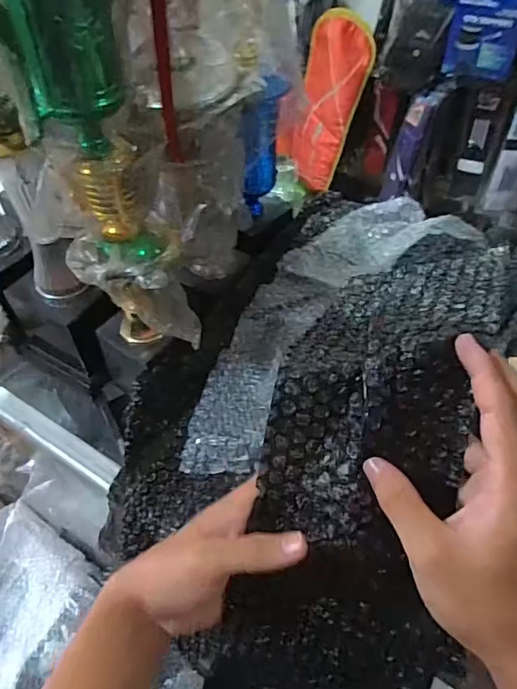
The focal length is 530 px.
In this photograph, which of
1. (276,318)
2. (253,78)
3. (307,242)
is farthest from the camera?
(307,242)

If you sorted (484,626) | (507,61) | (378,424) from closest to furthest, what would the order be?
(484,626), (378,424), (507,61)

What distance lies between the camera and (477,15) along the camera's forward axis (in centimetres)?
147.1

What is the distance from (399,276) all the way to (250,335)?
18.4 centimetres

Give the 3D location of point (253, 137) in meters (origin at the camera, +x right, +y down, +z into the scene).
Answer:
(-0.006, -0.223, 0.579)

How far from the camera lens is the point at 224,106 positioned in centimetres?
42.8

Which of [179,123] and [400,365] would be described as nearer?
[400,365]

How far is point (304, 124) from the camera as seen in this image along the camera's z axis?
1995mm

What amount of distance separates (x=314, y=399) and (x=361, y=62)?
1594 millimetres

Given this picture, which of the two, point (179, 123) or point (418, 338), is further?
point (179, 123)

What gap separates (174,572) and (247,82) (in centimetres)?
39.1

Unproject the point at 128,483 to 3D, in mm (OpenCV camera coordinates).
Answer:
(-126, 135, 500)

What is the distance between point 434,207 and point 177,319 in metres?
1.76

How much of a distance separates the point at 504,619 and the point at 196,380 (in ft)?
1.16

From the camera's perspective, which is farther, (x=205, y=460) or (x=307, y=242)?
(x=307, y=242)

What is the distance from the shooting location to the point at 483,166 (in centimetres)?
184.7

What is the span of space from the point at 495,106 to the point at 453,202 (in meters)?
0.35

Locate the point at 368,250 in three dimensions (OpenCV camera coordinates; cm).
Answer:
(12.7, -10.9, 63.1)

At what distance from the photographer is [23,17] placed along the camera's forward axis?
12.14 inches

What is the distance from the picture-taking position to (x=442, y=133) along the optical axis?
1895 millimetres

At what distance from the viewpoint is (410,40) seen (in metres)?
1.61

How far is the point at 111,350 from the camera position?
555 mm

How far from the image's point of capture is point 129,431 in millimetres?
511
